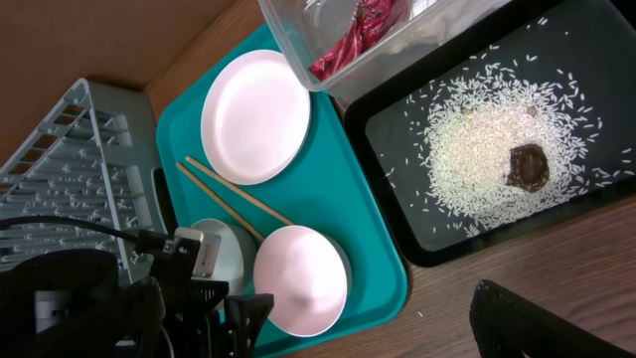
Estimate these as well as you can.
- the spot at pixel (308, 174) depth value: 41.4 cm
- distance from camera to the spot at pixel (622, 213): 26.8 cm
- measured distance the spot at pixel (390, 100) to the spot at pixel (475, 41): 10.0 cm
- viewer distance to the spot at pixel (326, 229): 39.6 cm
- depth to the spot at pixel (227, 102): 48.0 cm
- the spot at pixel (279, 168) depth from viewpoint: 41.7 cm
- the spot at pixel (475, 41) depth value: 31.8 cm
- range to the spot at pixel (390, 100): 36.2 cm
